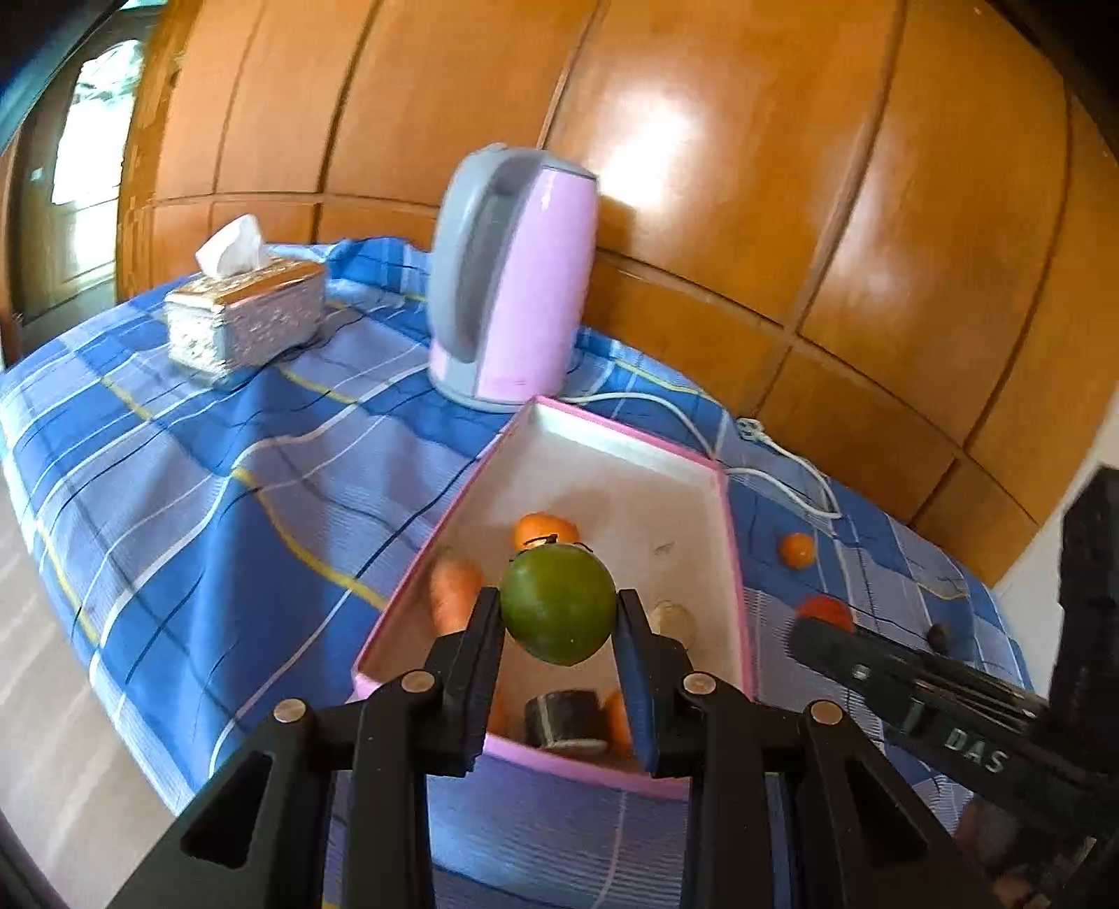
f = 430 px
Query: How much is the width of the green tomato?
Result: 3 centimetres
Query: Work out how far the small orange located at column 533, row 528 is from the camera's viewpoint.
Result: 25 centimetres
